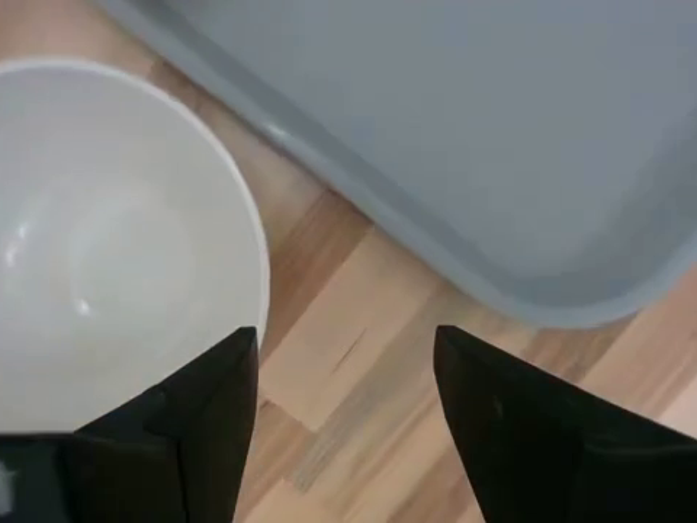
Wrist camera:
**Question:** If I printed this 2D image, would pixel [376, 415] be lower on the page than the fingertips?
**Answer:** Yes.

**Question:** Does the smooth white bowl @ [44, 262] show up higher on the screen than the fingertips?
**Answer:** Yes.

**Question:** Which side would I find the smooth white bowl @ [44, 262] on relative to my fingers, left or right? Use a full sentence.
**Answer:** Horizontally, the smooth white bowl @ [44, 262] is offset from the gripper to the left.

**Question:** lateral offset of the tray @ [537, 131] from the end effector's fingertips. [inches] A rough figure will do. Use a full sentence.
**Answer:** The lateral shift required before the jaws line up with the tray @ [537, 131] is 4 inches to the right.

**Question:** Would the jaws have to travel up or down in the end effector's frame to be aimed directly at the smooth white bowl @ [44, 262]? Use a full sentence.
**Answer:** For pointing at the smooth white bowl @ [44, 262], the required vertical shift in the gripper's frame is down.

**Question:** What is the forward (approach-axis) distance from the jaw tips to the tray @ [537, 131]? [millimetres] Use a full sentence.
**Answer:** The along-axis distance from the fingertips to the tray @ [537, 131] works out to 137 millimetres.

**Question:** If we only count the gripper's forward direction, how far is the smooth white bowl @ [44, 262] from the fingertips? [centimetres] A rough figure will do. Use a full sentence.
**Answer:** Along the gripper's pointing direction, the smooth white bowl @ [44, 262] lies ahead of the fingertips by 13 centimetres.

